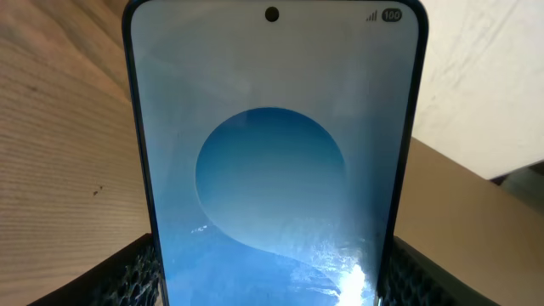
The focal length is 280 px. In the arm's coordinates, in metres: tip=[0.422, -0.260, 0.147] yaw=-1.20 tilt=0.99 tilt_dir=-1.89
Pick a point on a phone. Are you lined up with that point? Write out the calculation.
Phone: at (274, 82)
Going straight down, the gripper lands at: (271, 250)
Error right in the image ≈ 0.024 m
Error up in the image ≈ 0.049 m
Image right, in the arm's axes = (cos(yaw), sin(yaw)) = (cos(-1.20), sin(-1.20)) = (0.362, -0.932)
Image up, in the arm's axes = (-sin(yaw), cos(yaw)) = (0.932, 0.362)
Move = error right × image right + error up × image up = 0.024 × (0.362, -0.932) + 0.049 × (0.932, 0.362) = (0.054, -0.005) m
New position = tip + move = (0.422, -0.260) + (0.054, -0.005) = (0.476, -0.265) m
Length of the move = √(0.054² + (-0.005)²) = 0.054 m
Lined up (within 0.02 m)? 0.054 ≥ 0.02, so no
